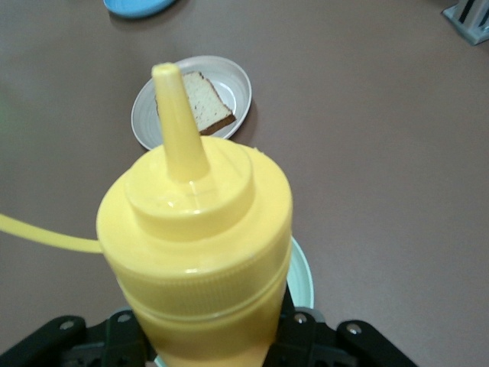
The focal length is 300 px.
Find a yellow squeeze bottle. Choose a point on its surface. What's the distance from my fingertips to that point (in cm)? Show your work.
Where the fingertips would meet: pixel (226, 292), depth ≈ 16.4 cm
Yellow squeeze bottle: pixel (194, 233), depth ≈ 7.6 cm
Forward = object depth - fingertip depth = 7.6 - 16.4 = -8.8 cm
Right of the fingertips ≈ -0.2 cm
Down from the fingertips ≈ -4.7 cm
Distance = √(forward² + right² + down²) = √((-8.8)² + (-0.2)² + (-4.7)²) = 10.0 cm
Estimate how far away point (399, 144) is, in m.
0.387
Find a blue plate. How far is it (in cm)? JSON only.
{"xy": [134, 11], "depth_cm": 61.9}
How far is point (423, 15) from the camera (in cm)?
47.8
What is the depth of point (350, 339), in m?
0.101
